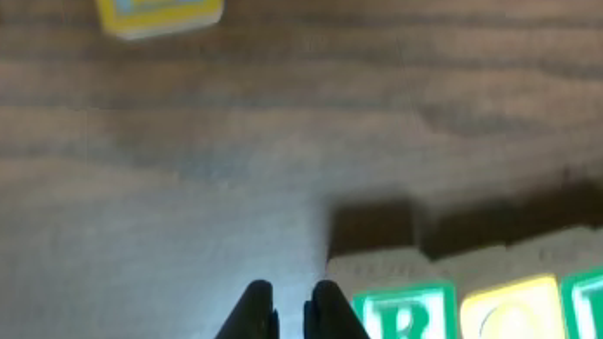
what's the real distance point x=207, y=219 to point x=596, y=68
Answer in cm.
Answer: around 14 cm
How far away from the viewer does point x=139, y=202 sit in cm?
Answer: around 17 cm
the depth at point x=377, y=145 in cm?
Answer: around 18 cm
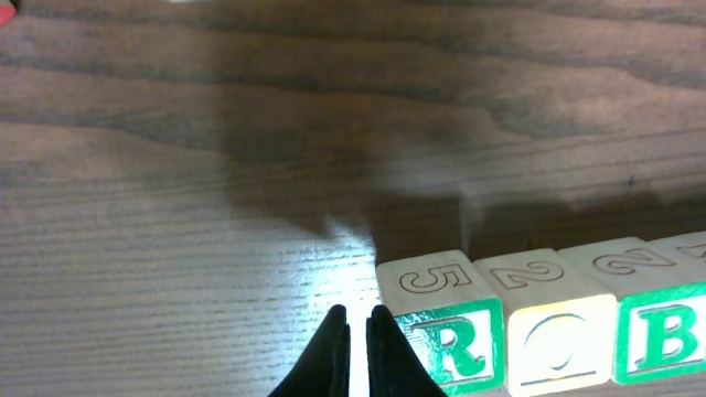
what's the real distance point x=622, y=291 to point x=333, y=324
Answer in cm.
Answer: around 8 cm
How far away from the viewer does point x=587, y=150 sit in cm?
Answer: around 11 cm
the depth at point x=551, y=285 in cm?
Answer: around 10 cm
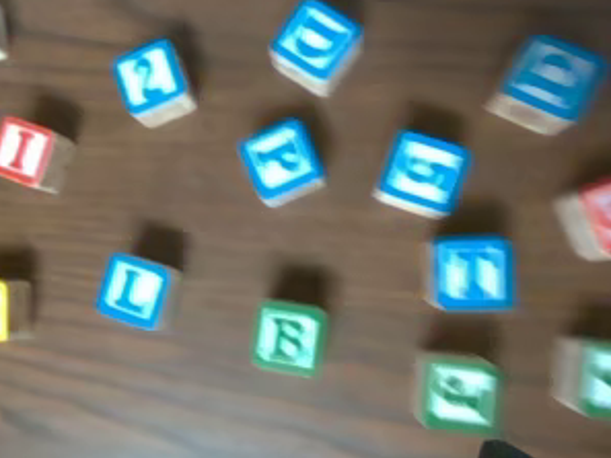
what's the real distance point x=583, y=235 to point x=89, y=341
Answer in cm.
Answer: around 24 cm
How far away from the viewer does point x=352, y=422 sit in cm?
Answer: around 34 cm
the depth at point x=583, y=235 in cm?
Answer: around 33 cm
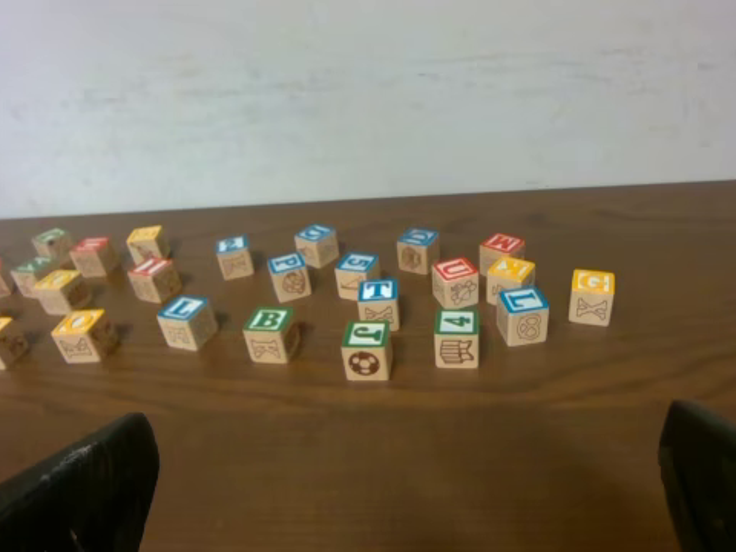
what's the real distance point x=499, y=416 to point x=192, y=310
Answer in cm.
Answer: around 24 cm
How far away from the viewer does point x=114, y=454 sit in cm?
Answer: around 8 cm
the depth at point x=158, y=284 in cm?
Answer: around 46 cm
